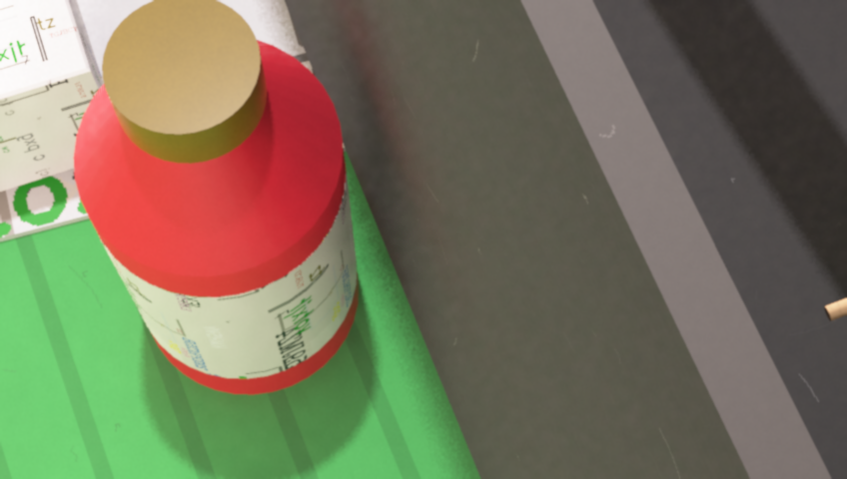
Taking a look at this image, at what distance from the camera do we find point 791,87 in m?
0.418

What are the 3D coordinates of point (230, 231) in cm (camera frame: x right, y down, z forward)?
(-3.9, -0.2, 30.1)

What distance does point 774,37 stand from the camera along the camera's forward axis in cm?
42.4

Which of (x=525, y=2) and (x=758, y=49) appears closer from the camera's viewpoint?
(x=525, y=2)

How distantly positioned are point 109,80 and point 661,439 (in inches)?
5.53

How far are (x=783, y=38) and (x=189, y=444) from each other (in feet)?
0.660

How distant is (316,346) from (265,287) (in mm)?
57

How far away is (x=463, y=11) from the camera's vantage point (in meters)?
0.210

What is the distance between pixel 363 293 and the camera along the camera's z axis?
400 millimetres

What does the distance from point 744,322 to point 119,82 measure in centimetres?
15.4

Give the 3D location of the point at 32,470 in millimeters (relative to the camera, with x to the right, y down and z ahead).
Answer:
(-101, 60, 382)

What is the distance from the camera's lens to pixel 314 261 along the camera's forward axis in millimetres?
328

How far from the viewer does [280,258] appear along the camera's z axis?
0.311 metres

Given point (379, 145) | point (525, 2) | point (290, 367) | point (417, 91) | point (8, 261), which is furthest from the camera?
point (8, 261)

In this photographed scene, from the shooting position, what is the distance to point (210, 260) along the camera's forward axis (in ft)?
1.001

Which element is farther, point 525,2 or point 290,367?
point 290,367

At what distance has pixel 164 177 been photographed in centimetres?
29.3

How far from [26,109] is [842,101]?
0.727ft

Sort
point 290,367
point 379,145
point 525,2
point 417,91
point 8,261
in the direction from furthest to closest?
1. point 8,261
2. point 290,367
3. point 379,145
4. point 417,91
5. point 525,2

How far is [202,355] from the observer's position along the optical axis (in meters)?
0.361

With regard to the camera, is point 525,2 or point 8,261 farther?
point 8,261

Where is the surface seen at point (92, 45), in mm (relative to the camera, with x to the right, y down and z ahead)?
(-95, -56, 426)

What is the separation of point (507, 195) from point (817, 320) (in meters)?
0.192
